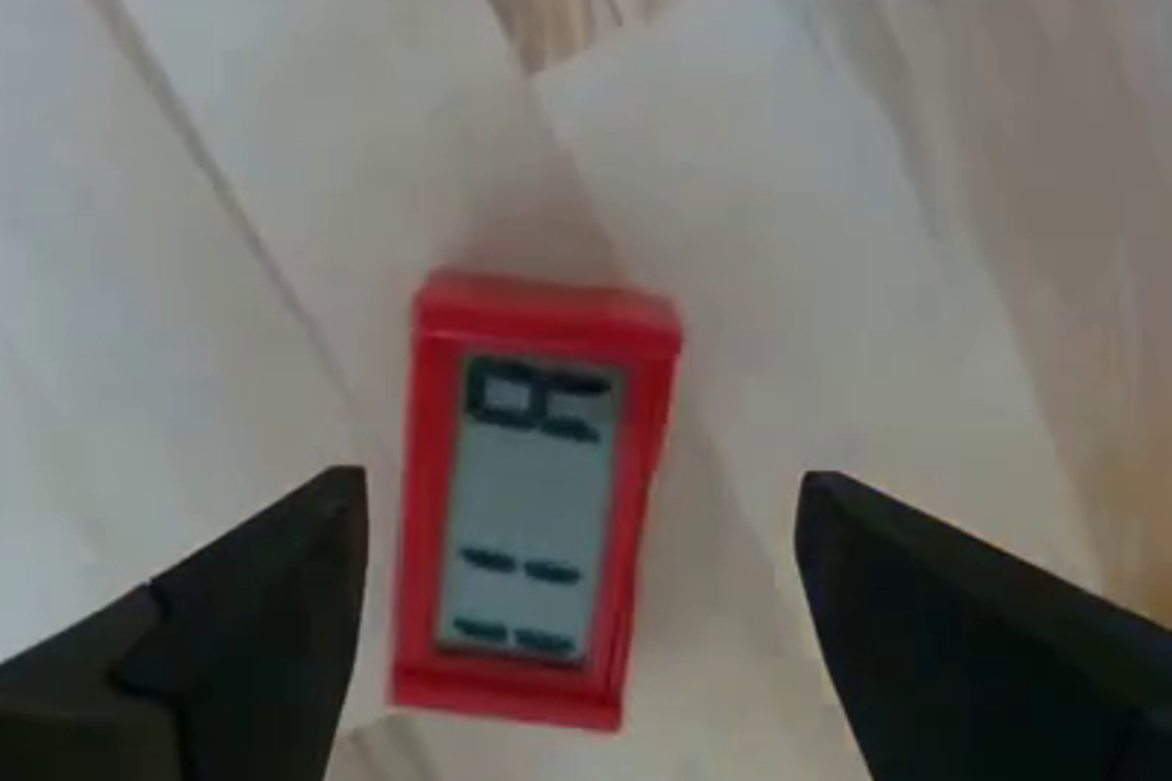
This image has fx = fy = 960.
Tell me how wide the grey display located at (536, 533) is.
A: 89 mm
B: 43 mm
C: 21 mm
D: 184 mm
C
